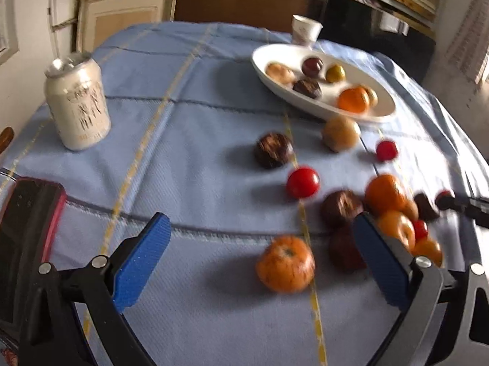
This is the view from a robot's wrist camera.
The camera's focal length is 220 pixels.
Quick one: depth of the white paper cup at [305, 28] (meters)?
0.467 meters

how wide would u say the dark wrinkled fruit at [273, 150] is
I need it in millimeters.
40 millimeters

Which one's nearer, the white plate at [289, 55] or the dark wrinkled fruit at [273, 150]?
the dark wrinkled fruit

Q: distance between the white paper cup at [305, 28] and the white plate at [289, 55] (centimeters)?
12.5 centimeters

